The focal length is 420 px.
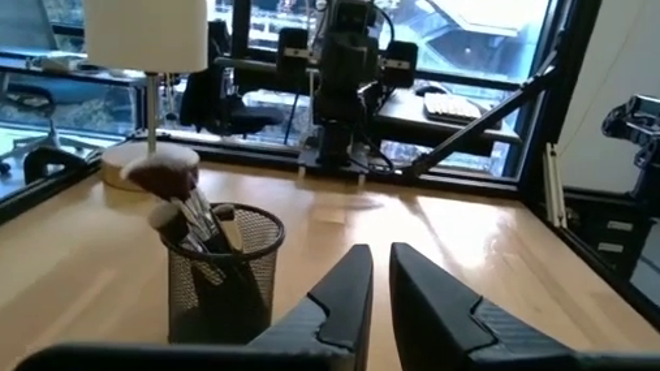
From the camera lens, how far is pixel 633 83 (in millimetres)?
2704

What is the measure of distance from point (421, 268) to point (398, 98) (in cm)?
123.6

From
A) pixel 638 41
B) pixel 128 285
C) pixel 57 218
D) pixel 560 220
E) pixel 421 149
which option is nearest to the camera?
pixel 128 285

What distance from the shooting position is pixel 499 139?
91.8 centimetres

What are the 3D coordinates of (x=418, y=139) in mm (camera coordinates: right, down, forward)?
(212, -109, 1011)

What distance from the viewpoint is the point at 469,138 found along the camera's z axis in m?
0.751

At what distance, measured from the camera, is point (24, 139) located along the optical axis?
3.259m

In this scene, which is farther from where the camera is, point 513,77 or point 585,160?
point 513,77

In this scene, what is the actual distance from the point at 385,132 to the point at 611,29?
95.85 inches

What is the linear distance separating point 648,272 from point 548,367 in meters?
3.208

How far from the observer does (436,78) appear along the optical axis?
3496 millimetres

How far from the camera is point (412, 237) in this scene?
1.888 ft

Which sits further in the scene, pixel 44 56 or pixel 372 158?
pixel 44 56

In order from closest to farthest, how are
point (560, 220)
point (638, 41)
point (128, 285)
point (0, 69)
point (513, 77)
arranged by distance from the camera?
point (128, 285) → point (560, 220) → point (0, 69) → point (638, 41) → point (513, 77)

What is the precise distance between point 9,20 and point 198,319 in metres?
3.401

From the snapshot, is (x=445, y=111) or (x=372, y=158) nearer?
(x=372, y=158)

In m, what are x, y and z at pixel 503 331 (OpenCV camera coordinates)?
(0.025, 0.021, 0.061)

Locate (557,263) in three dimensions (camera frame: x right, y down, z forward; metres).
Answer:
(0.304, 0.104, 0.558)

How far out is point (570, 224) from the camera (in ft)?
2.572

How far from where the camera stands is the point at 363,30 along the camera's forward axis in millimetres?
561

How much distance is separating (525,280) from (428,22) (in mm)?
3243

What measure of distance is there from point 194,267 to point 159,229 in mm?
34

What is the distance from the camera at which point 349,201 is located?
0.669 meters
